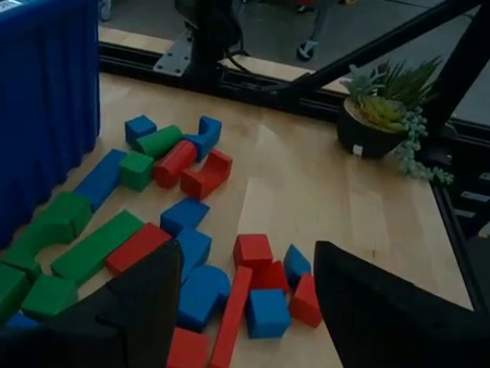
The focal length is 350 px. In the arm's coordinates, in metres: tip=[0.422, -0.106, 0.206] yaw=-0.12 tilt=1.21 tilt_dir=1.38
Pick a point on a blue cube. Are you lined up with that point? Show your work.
Blue cube: pixel (267, 309)
Where the gripper would land if it went straight down: below the picture
Offset right in the picture ≈ 0.058 m
Offset up in the picture ≈ 0.088 m
Picture right, in the arm's axes = (cos(yaw), sin(yaw)) = (cos(-0.12), sin(-0.12)) = (0.993, -0.120)
Picture up, in the arm's axes = (-sin(yaw), cos(yaw)) = (0.120, 0.993)
Move = offset right × picture right + offset up × picture up = 0.058 × (0.993, -0.120) + 0.088 × (0.120, 0.993) = (0.068, 0.080) m
New position = tip + move = (0.422, -0.106) + (0.068, 0.080) = (0.490, -0.026) m
Length of the move = √(0.068² + 0.080²) = 0.105 m
Lined up (within 0.02 m)? 0.105 ≥ 0.02, so no
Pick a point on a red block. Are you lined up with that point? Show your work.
Red block: pixel (151, 236)
Where the gripper would land if it went straight down: below the picture
Offset right in the picture ≈ -0.046 m
Offset up in the picture ≈ 0.164 m
Picture right, in the arm's axes = (cos(yaw), sin(yaw)) = (cos(-0.12), sin(-0.12)) = (0.993, -0.120)
Picture up, in the arm's axes = (-sin(yaw), cos(yaw)) = (0.120, 0.993)
Move = offset right × picture right + offset up × picture up = -0.046 × (0.993, -0.120) + 0.164 × (0.120, 0.993) = (-0.026, 0.168) m
New position = tip + move = (0.422, -0.106) + (-0.026, 0.168) = (0.396, 0.062) m
Length of the move = √((-0.026)² + 0.168²) = 0.170 m
Lined up (within 0.02 m)? 0.170 ≥ 0.02, so no
